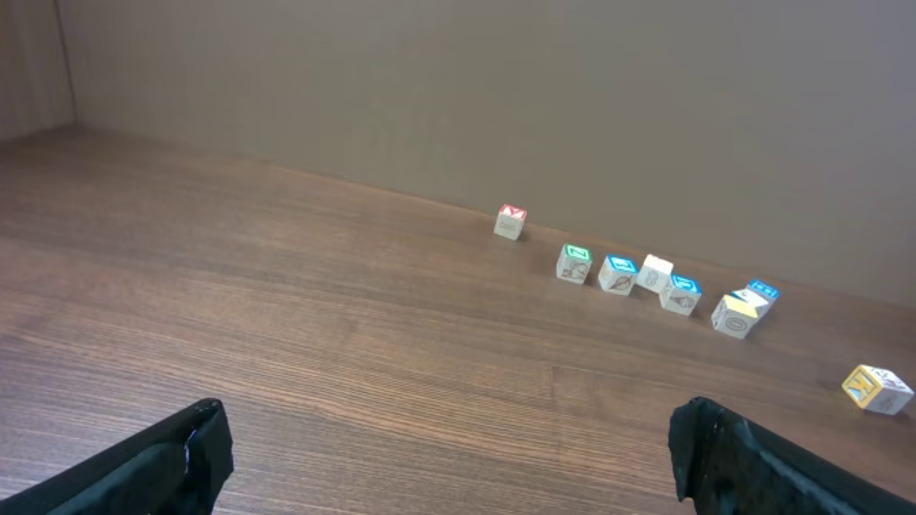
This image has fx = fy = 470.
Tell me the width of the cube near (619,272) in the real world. Roughly 3.7 cm.
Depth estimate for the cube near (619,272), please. Roughly 49.8 cm.
